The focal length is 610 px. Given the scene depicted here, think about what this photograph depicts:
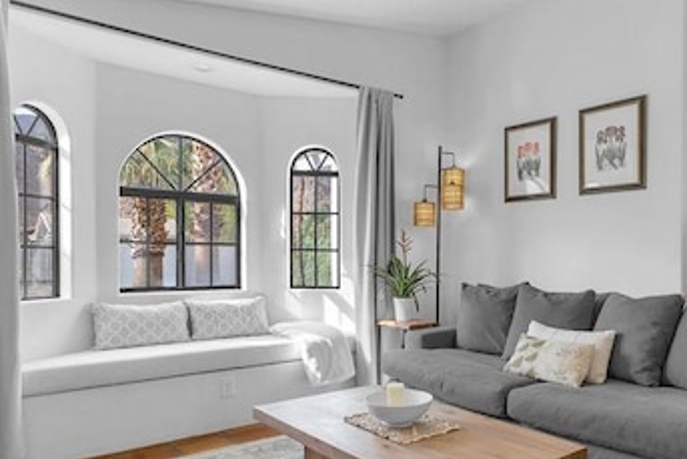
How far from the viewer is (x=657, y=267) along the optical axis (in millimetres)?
3301

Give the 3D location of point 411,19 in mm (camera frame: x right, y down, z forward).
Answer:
(521, -1531, 4519)

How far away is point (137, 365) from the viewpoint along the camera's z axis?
3.71m

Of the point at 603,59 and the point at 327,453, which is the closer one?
the point at 327,453

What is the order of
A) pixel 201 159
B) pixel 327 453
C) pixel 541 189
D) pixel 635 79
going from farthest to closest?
1. pixel 201 159
2. pixel 541 189
3. pixel 635 79
4. pixel 327 453

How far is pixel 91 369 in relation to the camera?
11.8ft

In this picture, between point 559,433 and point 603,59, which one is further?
point 603,59

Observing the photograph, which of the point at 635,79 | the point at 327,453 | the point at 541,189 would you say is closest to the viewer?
the point at 327,453

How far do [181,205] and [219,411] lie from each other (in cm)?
171

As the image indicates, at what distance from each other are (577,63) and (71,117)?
10.9 ft

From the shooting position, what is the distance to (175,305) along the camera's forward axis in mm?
4447

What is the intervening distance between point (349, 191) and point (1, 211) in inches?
94.5

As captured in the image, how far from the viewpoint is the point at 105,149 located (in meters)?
4.54

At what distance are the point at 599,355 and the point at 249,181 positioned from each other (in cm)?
317

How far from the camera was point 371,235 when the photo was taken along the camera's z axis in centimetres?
457

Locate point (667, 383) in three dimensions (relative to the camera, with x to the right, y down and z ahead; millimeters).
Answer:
(1584, 753, 2732)

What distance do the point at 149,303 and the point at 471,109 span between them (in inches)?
112

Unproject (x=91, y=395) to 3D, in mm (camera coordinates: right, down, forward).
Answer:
(-1382, 939, 3590)

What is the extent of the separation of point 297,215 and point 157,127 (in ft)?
4.00

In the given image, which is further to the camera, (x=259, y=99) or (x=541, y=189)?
(x=259, y=99)

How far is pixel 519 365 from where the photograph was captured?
3.14 metres

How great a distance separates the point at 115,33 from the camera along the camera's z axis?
382cm

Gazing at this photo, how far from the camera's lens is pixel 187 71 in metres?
4.60
